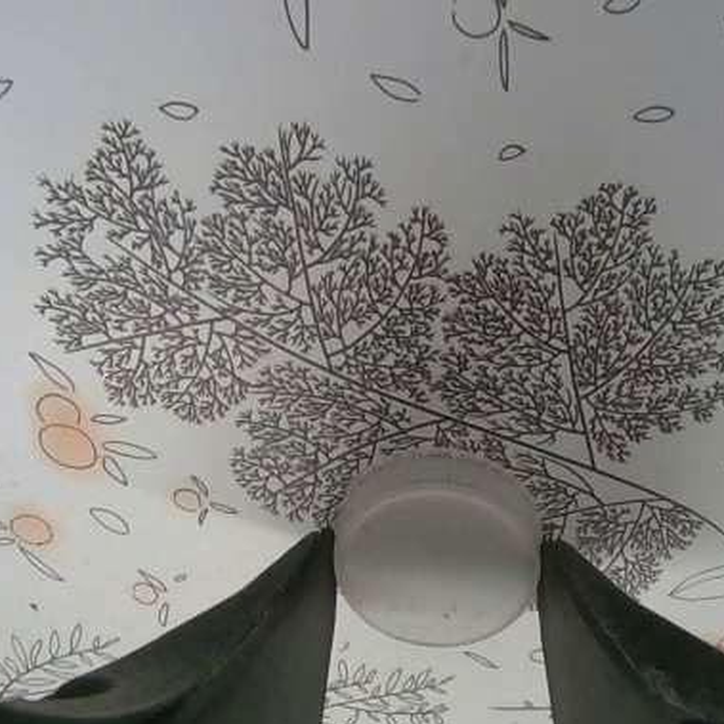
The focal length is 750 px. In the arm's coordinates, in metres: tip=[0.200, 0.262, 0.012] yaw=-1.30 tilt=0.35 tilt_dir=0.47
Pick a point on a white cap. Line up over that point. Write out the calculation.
White cap: at (438, 545)
Spot straight below the gripper: (436, 552)
Offset right in the picture ≈ 0.002 m
Offset up in the picture ≈ 0.010 m
Picture right, in the arm's axes = (cos(yaw), sin(yaw)) = (cos(-1.30), sin(-1.30)) = (0.267, -0.964)
Picture up, in the arm's axes = (-sin(yaw), cos(yaw)) = (0.964, 0.267)
Move = offset right * picture right + offset up * picture up = 0.002 * (0.267, -0.964) + 0.010 * (0.964, 0.267) = (0.010, 0.001) m
New position = tip + move = (0.200, 0.262) + (0.010, 0.001) = (0.210, 0.263) m
Length of the move = sqrt(0.010^2 + 0.001^2) = 0.010 m
Lined up to begin with (within 0.02 m)? 0.010 < 0.02, so yes
